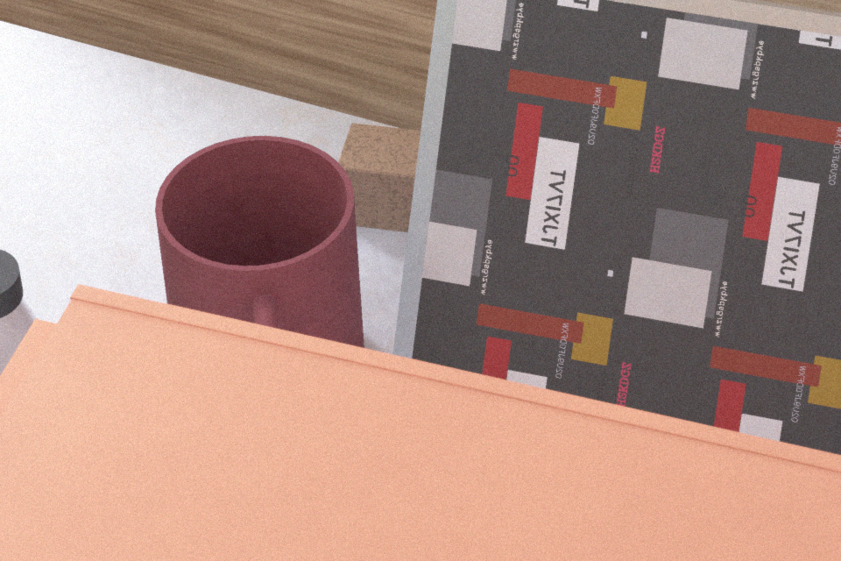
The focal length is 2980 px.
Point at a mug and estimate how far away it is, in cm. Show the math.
Position in the image: (259, 226)
Opposite edges: (160, 251), (357, 238)
Size in the image = sqrt((357 - 160)**2 + (251 - 238)**2) = 197 px
Real size ~ 8.5 cm
Distance from the camera = focal length * real size / size in the image = 2980 * 8.5 / 197 = 128.6 cm
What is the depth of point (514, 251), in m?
1.30
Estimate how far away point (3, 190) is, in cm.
144.9
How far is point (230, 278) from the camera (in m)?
1.26
